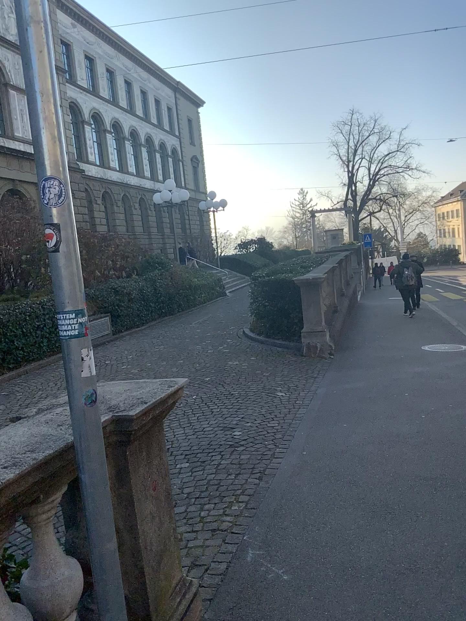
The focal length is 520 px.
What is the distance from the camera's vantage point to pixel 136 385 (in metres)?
2.08

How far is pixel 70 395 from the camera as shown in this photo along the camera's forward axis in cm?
132

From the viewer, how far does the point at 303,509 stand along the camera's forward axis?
127 inches

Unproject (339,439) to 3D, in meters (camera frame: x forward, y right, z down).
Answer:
(4.42, 0.92, 1.16)

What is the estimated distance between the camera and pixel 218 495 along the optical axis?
3611 millimetres

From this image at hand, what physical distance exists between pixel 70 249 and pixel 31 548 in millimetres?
1021

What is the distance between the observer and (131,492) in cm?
192

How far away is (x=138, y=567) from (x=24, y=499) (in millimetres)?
731

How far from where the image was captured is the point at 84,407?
1.35 meters

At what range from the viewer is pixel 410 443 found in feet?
13.8

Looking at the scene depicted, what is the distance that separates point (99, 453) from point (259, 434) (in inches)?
140

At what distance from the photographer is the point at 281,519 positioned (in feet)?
10.3

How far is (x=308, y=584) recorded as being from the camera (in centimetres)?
247

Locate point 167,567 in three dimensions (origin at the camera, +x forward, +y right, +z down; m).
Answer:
(2.11, -0.26, 1.08)

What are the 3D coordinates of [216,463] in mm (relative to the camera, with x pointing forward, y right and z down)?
(4215, -130, 1305)

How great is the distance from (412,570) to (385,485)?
1.00 metres
